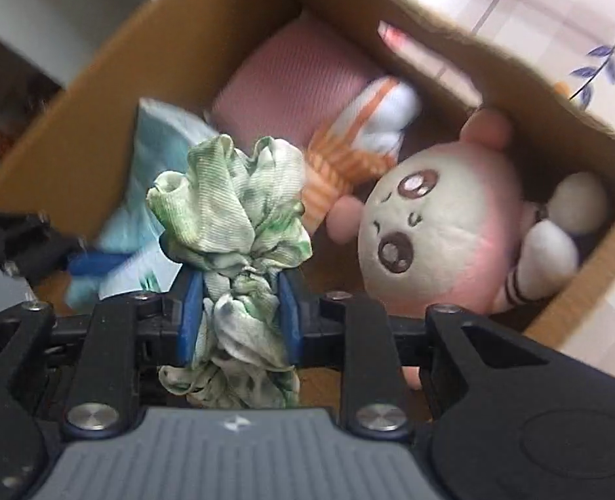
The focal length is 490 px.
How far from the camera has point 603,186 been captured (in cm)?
19.0

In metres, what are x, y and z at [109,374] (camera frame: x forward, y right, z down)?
(0.068, -0.029, 0.020)

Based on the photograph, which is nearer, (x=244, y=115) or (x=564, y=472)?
(x=564, y=472)

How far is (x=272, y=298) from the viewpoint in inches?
4.79

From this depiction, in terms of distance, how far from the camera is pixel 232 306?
0.118 m

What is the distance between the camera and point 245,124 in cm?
32.8

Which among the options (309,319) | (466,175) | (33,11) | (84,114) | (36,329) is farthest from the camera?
(33,11)

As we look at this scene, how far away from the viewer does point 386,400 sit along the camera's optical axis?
2.68 inches

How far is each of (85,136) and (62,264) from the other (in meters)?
0.094

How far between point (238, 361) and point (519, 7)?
0.309m

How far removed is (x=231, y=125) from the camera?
333 millimetres

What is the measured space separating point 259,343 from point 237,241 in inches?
1.02

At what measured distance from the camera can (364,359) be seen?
78 mm

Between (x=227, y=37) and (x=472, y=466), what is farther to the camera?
(x=227, y=37)

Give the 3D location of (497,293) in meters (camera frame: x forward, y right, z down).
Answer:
(0.220, 0.090, 0.023)

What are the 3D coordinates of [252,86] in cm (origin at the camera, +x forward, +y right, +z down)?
(33.3, -3.8, -11.6)

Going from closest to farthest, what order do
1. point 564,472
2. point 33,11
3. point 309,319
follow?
point 564,472 → point 309,319 → point 33,11

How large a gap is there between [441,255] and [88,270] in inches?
7.55

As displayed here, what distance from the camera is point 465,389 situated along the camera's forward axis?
7.1cm

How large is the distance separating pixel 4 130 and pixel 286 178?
103.7 centimetres

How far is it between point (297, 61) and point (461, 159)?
0.154 meters

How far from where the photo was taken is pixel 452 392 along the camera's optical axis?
0.248ft

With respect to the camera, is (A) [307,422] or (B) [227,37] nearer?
(A) [307,422]
